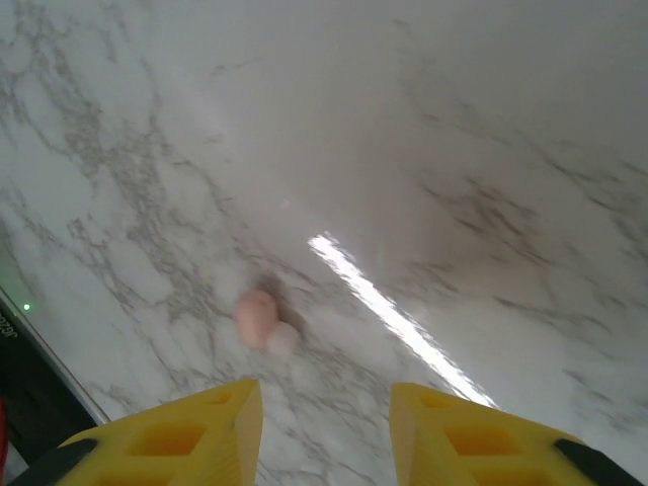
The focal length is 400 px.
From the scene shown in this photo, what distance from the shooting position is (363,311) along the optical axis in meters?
0.14

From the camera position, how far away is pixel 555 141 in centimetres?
10.1

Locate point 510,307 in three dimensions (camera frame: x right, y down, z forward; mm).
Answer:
(54, 18, 115)

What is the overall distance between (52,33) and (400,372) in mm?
196

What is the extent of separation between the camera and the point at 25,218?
8.12 inches

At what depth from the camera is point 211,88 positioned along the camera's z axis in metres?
0.14

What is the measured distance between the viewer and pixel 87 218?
0.608 feet

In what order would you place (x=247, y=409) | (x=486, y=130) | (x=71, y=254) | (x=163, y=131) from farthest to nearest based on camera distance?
1. (x=71, y=254)
2. (x=163, y=131)
3. (x=486, y=130)
4. (x=247, y=409)

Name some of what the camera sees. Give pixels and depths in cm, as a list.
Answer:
- tabletop (486, 152): 10.8 cm

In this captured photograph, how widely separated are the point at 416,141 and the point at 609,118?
4.6 centimetres

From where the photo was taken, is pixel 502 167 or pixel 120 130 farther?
pixel 120 130

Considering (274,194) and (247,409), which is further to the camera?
(274,194)

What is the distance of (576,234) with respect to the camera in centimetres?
10.4

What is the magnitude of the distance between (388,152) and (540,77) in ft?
0.14

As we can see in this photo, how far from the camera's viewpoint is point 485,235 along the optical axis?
0.11m

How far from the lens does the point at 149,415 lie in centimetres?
7.1

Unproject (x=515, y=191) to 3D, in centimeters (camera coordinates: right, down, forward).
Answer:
(5.2, -1.5, 10.8)

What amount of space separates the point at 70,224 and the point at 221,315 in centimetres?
9.4
